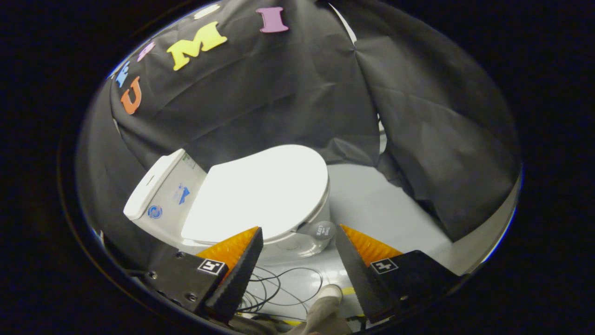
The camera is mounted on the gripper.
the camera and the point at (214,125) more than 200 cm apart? No
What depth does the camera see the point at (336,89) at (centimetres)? 75.2 cm or so.
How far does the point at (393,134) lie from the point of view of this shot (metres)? The camera is 0.608 m from the point at (393,134).
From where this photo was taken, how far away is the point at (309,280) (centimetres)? Approximately 45.7 cm.
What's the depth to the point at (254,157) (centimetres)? The point at (254,157) sits about 49.2 cm away.
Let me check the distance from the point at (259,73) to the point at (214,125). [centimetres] I'd say 49.6 cm.
